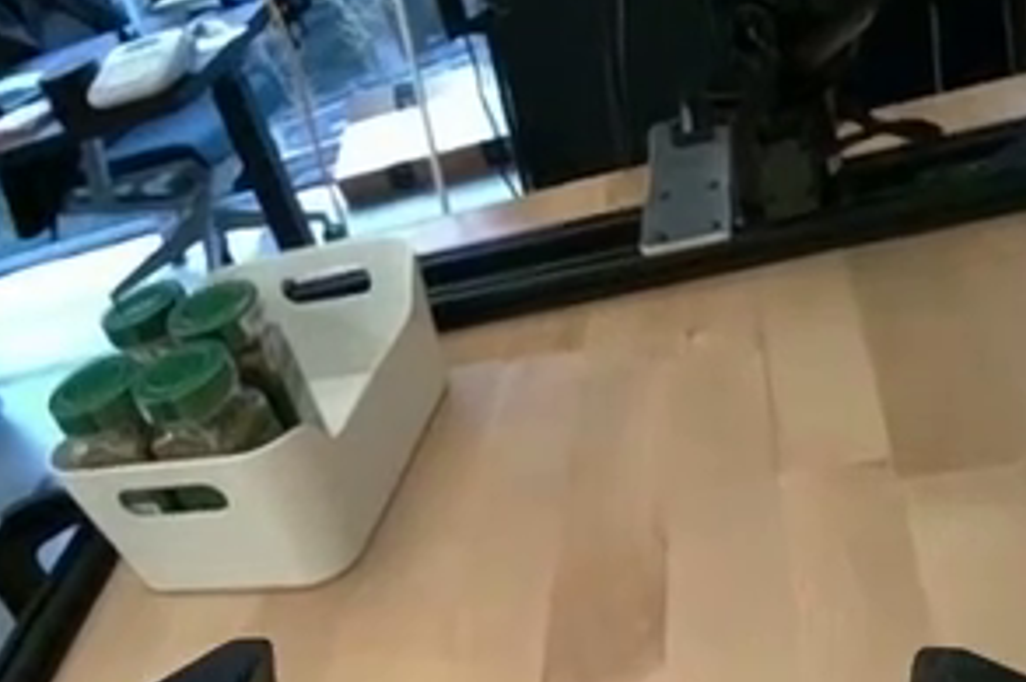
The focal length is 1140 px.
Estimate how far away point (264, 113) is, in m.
2.308
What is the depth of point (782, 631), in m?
0.415
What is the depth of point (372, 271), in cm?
62.2
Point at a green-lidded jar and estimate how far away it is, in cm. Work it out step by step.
Position in the image: (222, 313)
Edge pixels: (191, 293), (304, 382)
Size in the image = sqrt((304 - 191)^2 + (382 - 293)^2) = 144 px
True size ≈ 6.7 cm
Depth = focal length * true size / size in the image = 1140 * 6.7 / 144 = 53.0 cm
